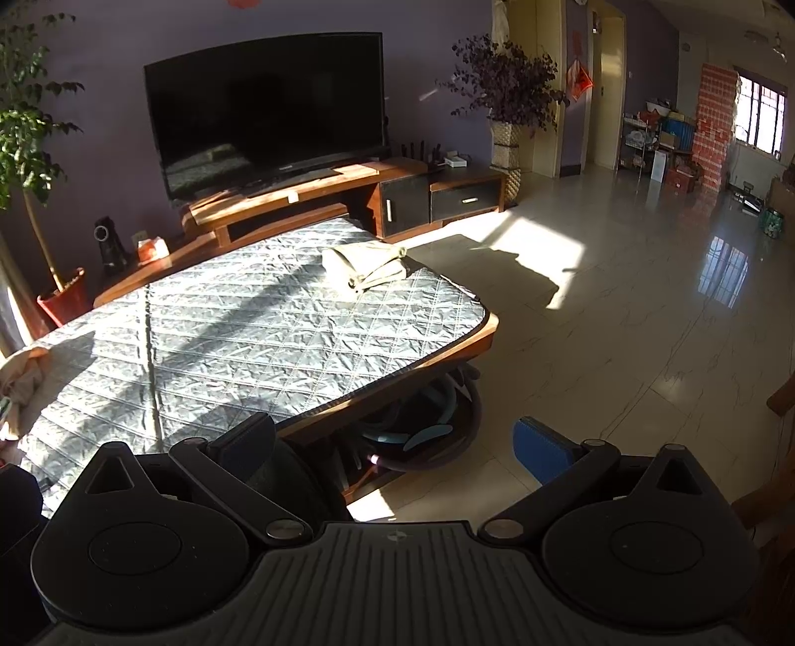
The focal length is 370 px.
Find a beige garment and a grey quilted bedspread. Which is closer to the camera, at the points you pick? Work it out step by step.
Beige garment: pixel (357, 268), depth ≈ 78.7 cm
Grey quilted bedspread: pixel (249, 330), depth ≈ 69.4 cm
Depths: 69.4 < 78.7
Closer: grey quilted bedspread
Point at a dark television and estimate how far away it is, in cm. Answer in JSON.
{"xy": [247, 113], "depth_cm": 124.2}
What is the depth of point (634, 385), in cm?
105.9
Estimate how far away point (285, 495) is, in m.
0.30
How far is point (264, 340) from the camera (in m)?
0.67
